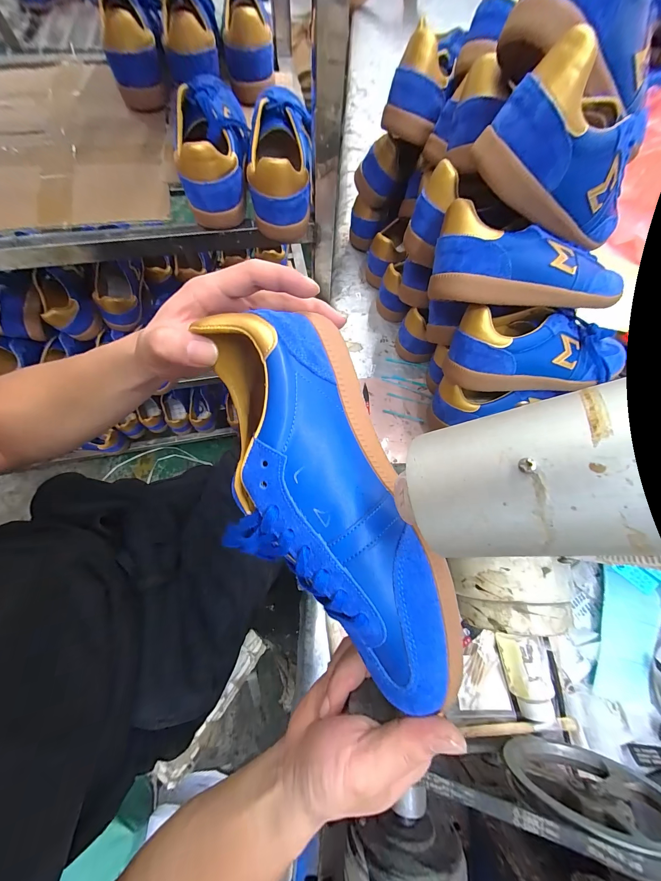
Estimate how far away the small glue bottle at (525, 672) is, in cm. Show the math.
Edge pixels: (516, 635), (540, 723)
Real span across the view ≈ 11.0 cm
Apparent span = √((540 - 516)² + (723 - 635)²) = 91 px
Focal length ≈ 310 px
Depth = focal length · real span / apparent span = 310 · 11.0 / 91 = 37.5 cm
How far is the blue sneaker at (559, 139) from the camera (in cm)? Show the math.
Edge pixels: (593, 29), (484, 181)
Real span across the view ≈ 18.4 cm
Apparent span = √((593 - 484)² + (181 - 29)²) = 187 px
Depth = focal length · real span / apparent span = 310 · 18.4 / 187 = 30.5 cm
